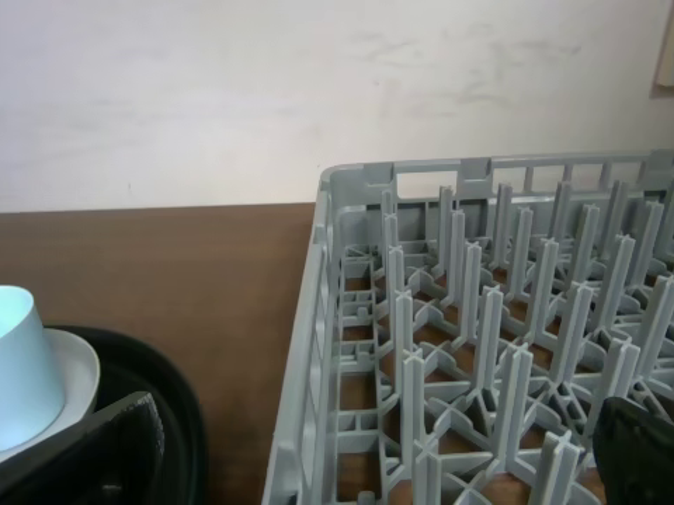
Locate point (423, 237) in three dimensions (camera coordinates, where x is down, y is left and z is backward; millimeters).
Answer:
(-16, -93, -483)

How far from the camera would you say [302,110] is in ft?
1.898

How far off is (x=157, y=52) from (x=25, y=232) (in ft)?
0.965

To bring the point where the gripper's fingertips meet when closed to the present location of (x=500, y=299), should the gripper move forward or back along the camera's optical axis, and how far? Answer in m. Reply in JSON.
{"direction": "forward", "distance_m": 0.164}

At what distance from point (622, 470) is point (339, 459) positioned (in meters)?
0.211

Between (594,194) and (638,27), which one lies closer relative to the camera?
(594,194)

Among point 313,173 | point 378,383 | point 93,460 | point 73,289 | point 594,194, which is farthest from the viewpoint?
point 313,173

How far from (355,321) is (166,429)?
156 millimetres

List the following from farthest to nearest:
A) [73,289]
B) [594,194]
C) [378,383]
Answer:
[73,289], [594,194], [378,383]

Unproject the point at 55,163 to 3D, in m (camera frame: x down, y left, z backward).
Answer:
(-0.121, 0.380, -0.648)

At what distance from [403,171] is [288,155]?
0.690ft

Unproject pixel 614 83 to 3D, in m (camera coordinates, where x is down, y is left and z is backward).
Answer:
(-0.207, -0.339, -0.526)

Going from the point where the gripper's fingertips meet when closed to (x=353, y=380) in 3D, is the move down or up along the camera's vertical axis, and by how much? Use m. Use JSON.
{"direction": "down", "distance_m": 0.058}

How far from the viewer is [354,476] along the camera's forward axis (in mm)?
260

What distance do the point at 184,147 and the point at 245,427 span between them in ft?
1.386

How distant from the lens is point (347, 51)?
0.538 meters

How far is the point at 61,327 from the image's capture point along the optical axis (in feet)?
1.298

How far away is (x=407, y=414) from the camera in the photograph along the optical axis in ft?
0.778

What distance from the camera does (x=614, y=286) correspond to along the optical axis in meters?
0.320

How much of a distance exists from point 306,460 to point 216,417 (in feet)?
0.507

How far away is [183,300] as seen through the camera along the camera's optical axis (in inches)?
17.95

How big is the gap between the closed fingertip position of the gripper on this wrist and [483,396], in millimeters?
221

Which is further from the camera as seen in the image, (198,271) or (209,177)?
(209,177)

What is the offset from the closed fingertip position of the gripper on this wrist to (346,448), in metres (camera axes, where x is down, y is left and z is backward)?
(0.083, 0.002, -0.178)

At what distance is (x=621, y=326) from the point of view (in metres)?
0.332

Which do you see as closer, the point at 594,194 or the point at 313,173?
the point at 594,194

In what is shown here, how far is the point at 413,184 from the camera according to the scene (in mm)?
615
